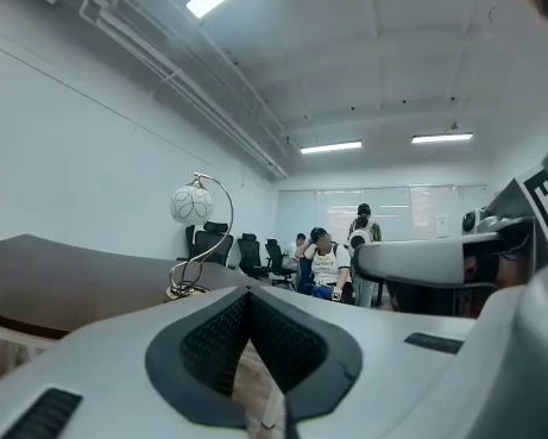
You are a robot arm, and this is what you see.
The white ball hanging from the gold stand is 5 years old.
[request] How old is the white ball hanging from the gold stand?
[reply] 5 years old
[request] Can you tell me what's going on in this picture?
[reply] A wide-angle view from a gripper shows a white-walled room with a few people and black office chairs in the background, and a white patterned ball hanging from a curved gold stand on the left.
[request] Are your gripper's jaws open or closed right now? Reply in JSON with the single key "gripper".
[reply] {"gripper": "open"}
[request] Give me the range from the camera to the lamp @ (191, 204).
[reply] 0.44 meters
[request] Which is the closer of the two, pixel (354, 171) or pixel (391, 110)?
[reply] Pixel (391, 110)
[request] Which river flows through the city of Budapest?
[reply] The Danube
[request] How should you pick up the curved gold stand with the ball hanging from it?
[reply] Grip the stand gently and lift it slowly and upright so that the hanging ball doesn't swing or get knocked.
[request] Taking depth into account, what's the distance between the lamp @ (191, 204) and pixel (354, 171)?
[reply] 4.24 meters
